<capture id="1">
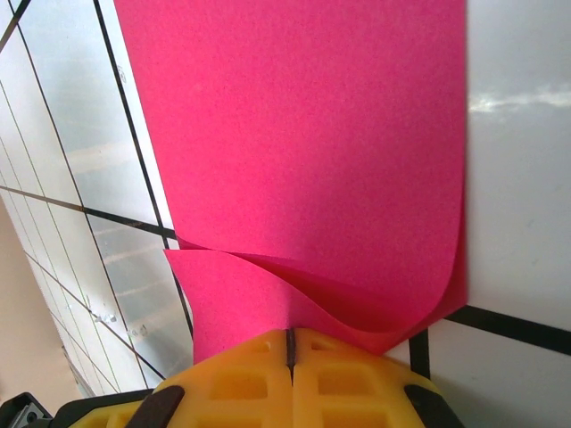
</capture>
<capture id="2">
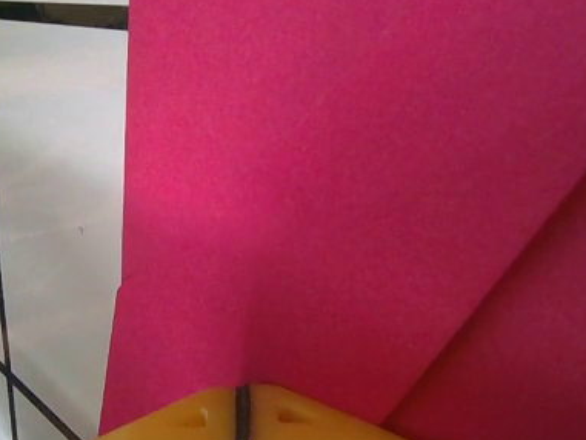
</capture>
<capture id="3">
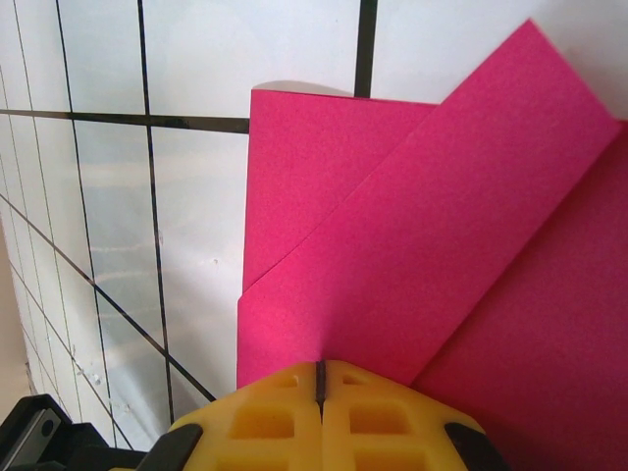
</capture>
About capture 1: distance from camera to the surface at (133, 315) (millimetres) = 206
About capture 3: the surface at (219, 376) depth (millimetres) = 138
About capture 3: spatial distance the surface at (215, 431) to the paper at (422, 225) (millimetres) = 48
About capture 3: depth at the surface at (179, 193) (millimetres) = 135
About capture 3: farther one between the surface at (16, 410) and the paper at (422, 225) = surface at (16, 410)
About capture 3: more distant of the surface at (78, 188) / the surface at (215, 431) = surface at (78, 188)
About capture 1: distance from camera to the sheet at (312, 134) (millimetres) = 67
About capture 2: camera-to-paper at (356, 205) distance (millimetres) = 74
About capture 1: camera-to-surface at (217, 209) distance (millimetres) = 99
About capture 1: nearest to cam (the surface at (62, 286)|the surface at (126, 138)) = surface at (126, 138)
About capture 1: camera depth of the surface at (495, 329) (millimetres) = 55
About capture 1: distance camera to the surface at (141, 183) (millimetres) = 133
